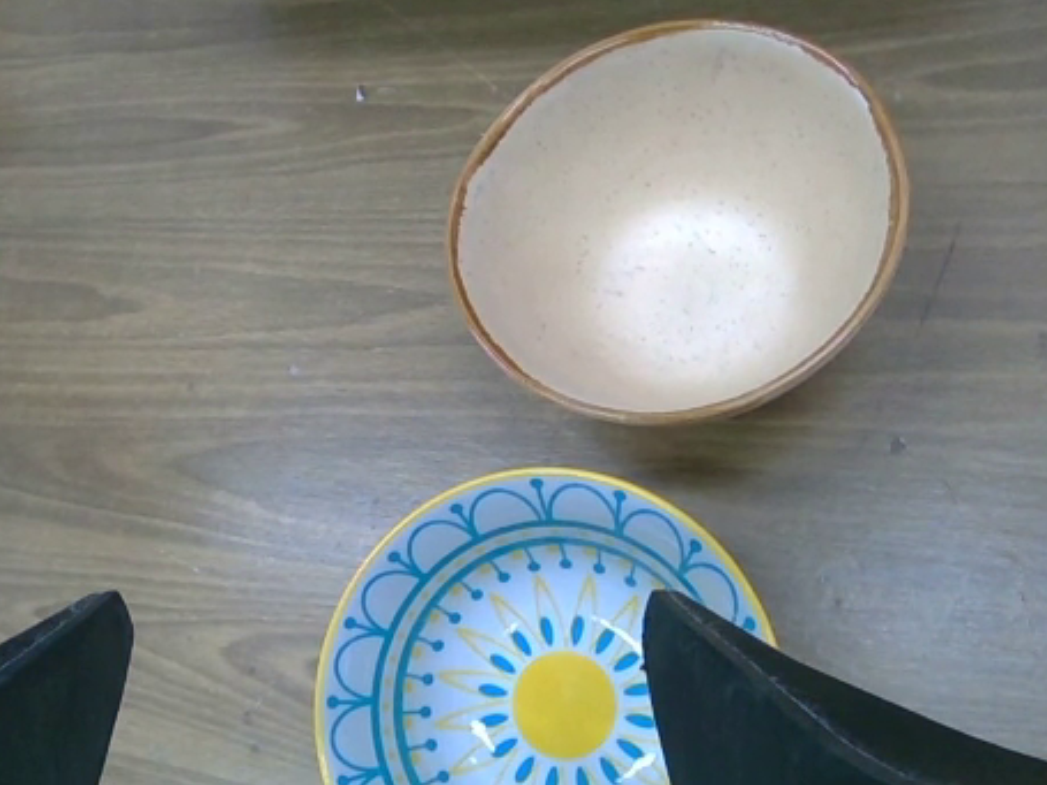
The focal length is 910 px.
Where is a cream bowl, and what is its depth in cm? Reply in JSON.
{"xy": [679, 215], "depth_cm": 28.3}
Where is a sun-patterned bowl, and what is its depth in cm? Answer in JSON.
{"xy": [486, 733], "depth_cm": 27.4}
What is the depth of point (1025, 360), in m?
0.25
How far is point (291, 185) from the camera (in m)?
0.36
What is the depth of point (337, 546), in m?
0.32
